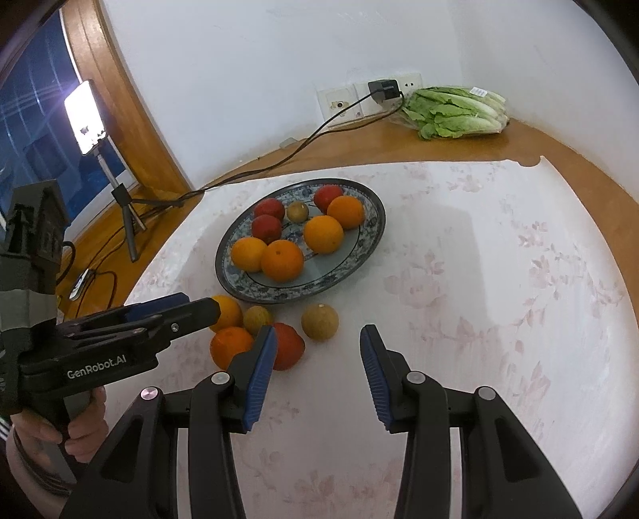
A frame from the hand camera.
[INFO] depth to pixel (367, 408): 13.1 centimeters
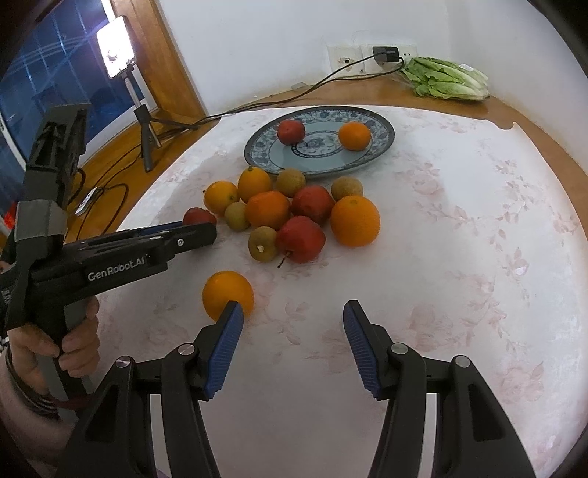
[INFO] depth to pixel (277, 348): 13.0 centimeters
